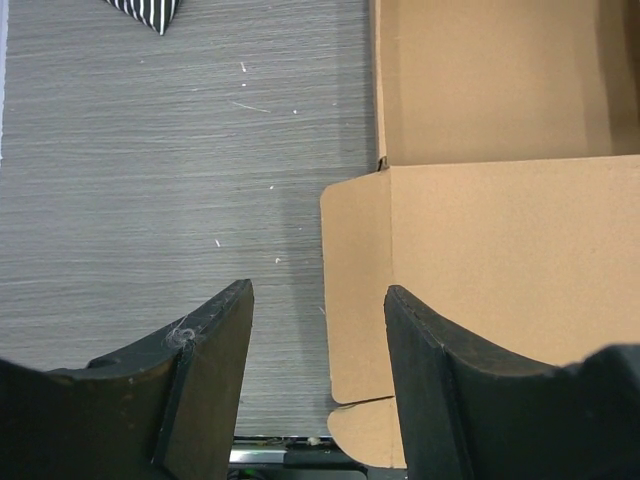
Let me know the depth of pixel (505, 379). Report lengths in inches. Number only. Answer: 2.1
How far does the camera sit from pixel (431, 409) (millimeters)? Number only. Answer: 86
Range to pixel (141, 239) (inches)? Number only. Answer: 14.1
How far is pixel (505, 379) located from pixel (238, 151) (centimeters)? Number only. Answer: 33.6
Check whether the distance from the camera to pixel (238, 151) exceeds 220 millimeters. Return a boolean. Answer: true
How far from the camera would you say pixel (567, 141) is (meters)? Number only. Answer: 0.332
